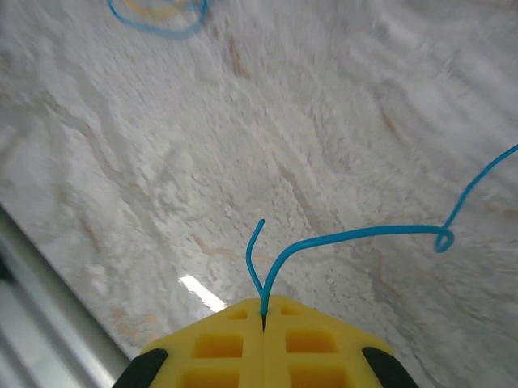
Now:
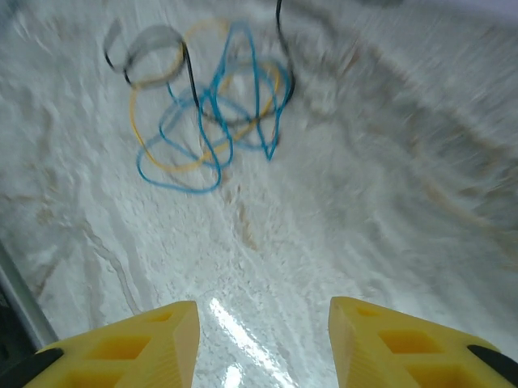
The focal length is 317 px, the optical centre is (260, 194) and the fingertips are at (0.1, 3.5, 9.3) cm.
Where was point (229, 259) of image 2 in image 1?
[219, 94]
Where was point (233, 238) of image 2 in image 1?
[222, 72]
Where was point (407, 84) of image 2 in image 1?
out of view
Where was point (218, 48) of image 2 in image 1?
out of view
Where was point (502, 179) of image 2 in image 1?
out of view
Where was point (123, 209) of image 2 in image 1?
[92, 72]
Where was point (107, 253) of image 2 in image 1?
[74, 120]
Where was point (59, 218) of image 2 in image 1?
[15, 97]
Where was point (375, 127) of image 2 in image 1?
out of view
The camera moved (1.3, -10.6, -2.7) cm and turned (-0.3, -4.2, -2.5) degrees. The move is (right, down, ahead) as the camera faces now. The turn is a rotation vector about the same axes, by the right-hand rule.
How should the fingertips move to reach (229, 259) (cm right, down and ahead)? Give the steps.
In image 1: (219, 94)
Lens distortion: small
Corrected for the turn = (219, 94) rotated by (0.3, 4.2, 2.5) degrees = (247, 92)
Disparity in y = 92 - 259 = -167 px
Pixels from centre = 92 - 194 = -102 px
Depth = (focal length × move down - pixels from centre × move ahead) / disparity = (317 × (-10.6) - (-102) × (-2.7)) / (-167) = (-3360.2 - 275.4) / (-167) = -3635.6 / (-167) = 21.8 cm
Right of the camera = (x - centre x) × depth / focal length = (229 - 260) × 21.8 / 317 = -2.1 cm
Down from the camera = (y - centre y) × depth / focal length = (259 - 194) × 21.8 / 317 = 4.5 cm
From the fingertips = (right, down, depth) - fingertips = (-2.1, 4.5, 21.8) - (0.1, 3.5, 9.3) = (-2.2, 1.0, 12.5) cm
Between the fingers? no
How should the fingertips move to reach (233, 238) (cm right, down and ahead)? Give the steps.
In image 1: (222, 72)
Lens distortion: small
Corrected for the turn = (222, 72) rotated by (0.3, 4.2, 2.5) degrees = (251, 70)
Disparity in y = 70 - 238 = -168 px
Pixels from centre = 70 - 194 = -124 px
Depth = (focal length × move down - pixels from centre × move ahead) / disparity = (317 × (-10.6) - (-124) × (-2.7)) / (-168) = (-3360.2 - 334.8) / (-168) = -3695 / (-168) = 22.0 cm
Right of the camera = (x - centre x) × depth / focal length = (233 - 260) × 22.0 / 317 = -1.9 cm
Down from the camera = (y - centre y) × depth / focal length = (238 - 194) × 22.0 / 317 = 3.1 cm
From the fingertips = (right, down, depth) - fingertips = (-1.9, 3.1, 22.0) - (0.1, 3.5, 9.3) = (-2.0, -0.4, 12.7) cm
Between the fingers? no
